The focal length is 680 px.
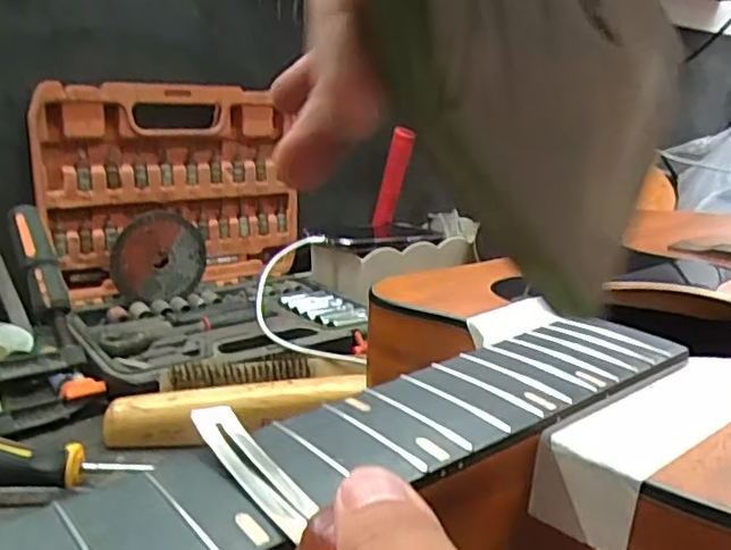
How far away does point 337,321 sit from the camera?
0.580m

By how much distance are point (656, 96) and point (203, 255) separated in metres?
0.510

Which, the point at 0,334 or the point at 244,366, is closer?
the point at 244,366

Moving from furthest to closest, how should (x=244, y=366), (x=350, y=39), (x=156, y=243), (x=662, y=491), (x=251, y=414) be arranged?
1. (x=156, y=243)
2. (x=244, y=366)
3. (x=251, y=414)
4. (x=662, y=491)
5. (x=350, y=39)

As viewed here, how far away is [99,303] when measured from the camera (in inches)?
24.07

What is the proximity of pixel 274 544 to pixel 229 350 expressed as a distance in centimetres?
35.7

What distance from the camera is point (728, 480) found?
210mm

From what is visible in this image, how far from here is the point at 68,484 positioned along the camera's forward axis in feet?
1.218

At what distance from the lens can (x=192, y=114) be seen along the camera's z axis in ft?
2.094

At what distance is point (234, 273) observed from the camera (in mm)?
690

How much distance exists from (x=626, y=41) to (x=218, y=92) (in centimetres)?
51.7

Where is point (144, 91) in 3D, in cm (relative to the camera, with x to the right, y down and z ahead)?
(-19.5, -16.2, 59.8)

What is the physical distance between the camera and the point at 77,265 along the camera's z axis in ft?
1.984

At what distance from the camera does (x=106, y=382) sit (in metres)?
0.469

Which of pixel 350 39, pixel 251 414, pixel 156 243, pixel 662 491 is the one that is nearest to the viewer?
pixel 350 39

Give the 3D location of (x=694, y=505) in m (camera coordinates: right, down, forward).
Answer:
(0.097, 0.068, 0.200)

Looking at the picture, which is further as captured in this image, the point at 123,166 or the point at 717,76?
the point at 717,76

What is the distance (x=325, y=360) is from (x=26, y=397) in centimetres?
21.5

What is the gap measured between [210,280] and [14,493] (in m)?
0.336

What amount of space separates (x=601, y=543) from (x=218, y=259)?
1.727 feet

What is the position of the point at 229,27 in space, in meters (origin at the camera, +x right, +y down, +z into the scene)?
(-0.133, -0.242, 0.665)

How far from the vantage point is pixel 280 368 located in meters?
0.489

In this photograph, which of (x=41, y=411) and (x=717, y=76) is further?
(x=717, y=76)
